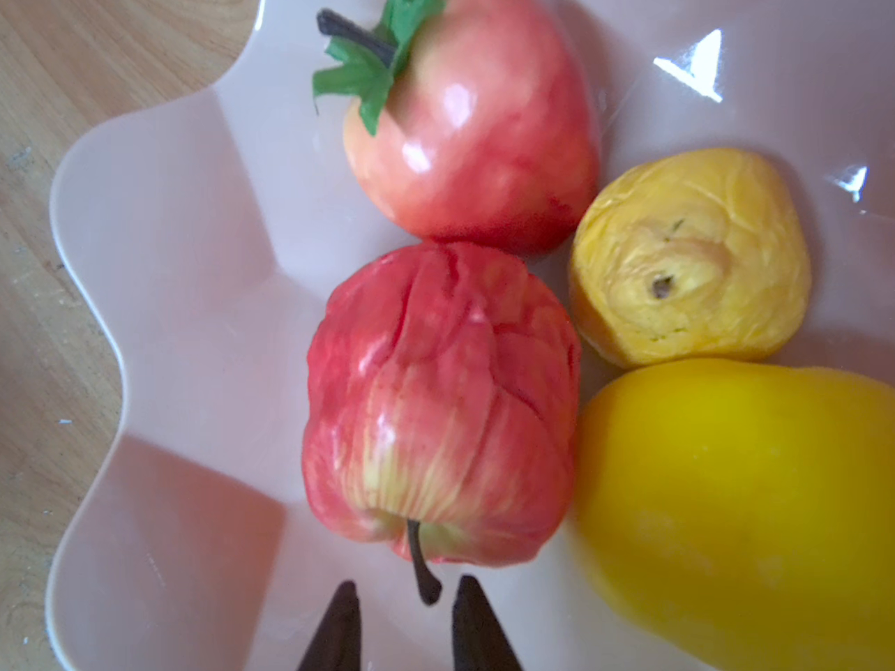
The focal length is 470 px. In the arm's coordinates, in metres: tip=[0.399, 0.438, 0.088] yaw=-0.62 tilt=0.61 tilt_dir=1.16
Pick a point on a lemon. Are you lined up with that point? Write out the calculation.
Lemon: at (806, 531)
Going straight down, the gripper lands at: (412, 605)
Error right in the picture ≈ 0.070 m
Error up in the picture ≈ 0.018 m
Picture right, in the arm's axes = (cos(yaw), sin(yaw)) = (cos(-0.62), sin(-0.62)) = (0.814, -0.581)
Picture up, in the arm's axes = (-sin(yaw), cos(yaw)) = (0.581, 0.814)
Move = error right · picture right + error up · picture up = 0.070 · (0.814, -0.581) + 0.018 · (0.581, 0.814) = (0.067, -0.026) m
New position = tip + move = (0.399, 0.438) + (0.067, -0.026) = (0.466, 0.412) m
Length of the move = √(0.067² + (-0.026)²) = 0.072 m
Lined up (within 0.02 m)? 0.072 ≥ 0.02, so no
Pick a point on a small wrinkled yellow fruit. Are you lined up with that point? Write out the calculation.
Small wrinkled yellow fruit: at (690, 257)
Going straight down, the gripper lands at: (412, 605)
Error right in the picture ≈ 0.057 m
Error up in the picture ≈ 0.066 m
Picture right, in the arm's axes = (cos(yaw), sin(yaw)) = (cos(-0.62), sin(-0.62)) = (0.814, -0.581)
Picture up, in the arm's axes = (-sin(yaw), cos(yaw)) = (0.581, 0.814)
Move = error right · picture right + error up · picture up = 0.057 · (0.814, -0.581) + 0.066 · (0.581, 0.814) = (0.085, 0.021) m
New position = tip + move = (0.399, 0.438) + (0.085, 0.021) = (0.484, 0.459) m
Length of the move = √(0.085² + 0.021²) = 0.088 m
Lined up (within 0.02 m)? 0.088 ≥ 0.02, so no
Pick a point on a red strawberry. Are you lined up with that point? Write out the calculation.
Red strawberry: at (470, 119)
Going straight down, the gripper lands at: (412, 605)
Error right in the picture ≈ 0.013 m
Error up in the picture ≈ 0.094 m
Picture right, in the arm's axes = (cos(yaw), sin(yaw)) = (cos(-0.62), sin(-0.62)) = (0.814, -0.581)
Picture up, in the arm's axes = (-sin(yaw), cos(yaw)) = (0.581, 0.814)
Move = error right · picture right + error up · picture up = 0.013 · (0.814, -0.581) + 0.094 · (0.581, 0.814) = (0.065, 0.069) m
New position = tip + move = (0.399, 0.438) + (0.065, 0.069) = (0.464, 0.507) m
Length of the move = √(0.065² + 0.069²) = 0.095 m
Lined up (within 0.02 m)? 0.095 ≥ 0.02, so no
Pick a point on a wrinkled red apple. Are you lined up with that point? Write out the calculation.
Wrinkled red apple: at (441, 401)
Going straight down, the gripper lands at: (412, 605)
Error right in the picture ≈ 0.007 m
Error up in the picture ≈ 0.038 m
Picture right, in the arm's axes = (cos(yaw), sin(yaw)) = (cos(-0.62), sin(-0.62)) = (0.814, -0.581)
Picture up, in the arm's axes = (-sin(yaw), cos(yaw)) = (0.581, 0.814)
Move = error right · picture right + error up · picture up = 0.007 · (0.814, -0.581) + 0.038 · (0.581, 0.814) = (0.028, 0.027) m
New position = tip + move = (0.399, 0.438) + (0.028, 0.027) = (0.427, 0.465) m
Length of the move = √(0.028² + 0.027²) = 0.039 m
Lined up (within 0.02 m)? 0.039 ≥ 0.02, so no
